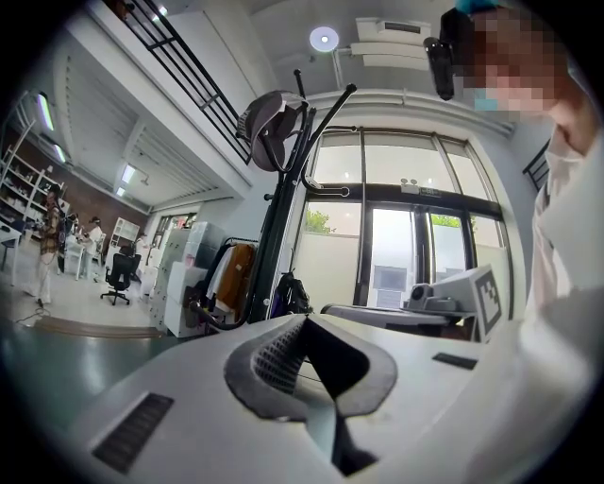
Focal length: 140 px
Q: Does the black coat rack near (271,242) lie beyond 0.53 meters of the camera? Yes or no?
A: no
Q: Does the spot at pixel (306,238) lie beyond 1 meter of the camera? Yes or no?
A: yes
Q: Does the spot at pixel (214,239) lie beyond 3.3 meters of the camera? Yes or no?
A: no
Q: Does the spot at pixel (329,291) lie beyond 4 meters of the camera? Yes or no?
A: no
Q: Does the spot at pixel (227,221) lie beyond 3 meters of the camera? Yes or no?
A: no
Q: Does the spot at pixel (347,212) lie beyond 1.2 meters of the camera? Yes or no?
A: yes
